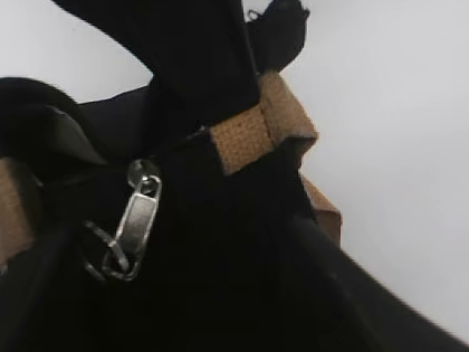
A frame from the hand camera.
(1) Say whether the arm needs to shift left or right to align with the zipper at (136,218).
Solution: left
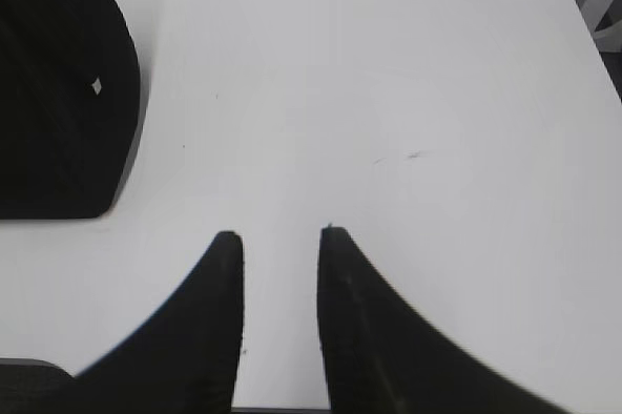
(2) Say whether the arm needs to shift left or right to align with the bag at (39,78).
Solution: left
